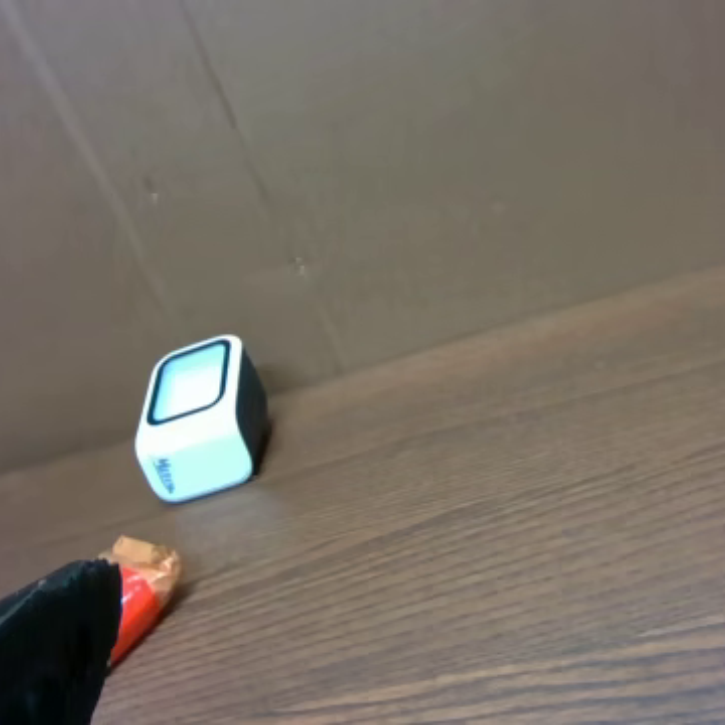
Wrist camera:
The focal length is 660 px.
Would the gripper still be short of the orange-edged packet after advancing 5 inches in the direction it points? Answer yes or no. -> yes
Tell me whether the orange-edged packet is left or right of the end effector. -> left
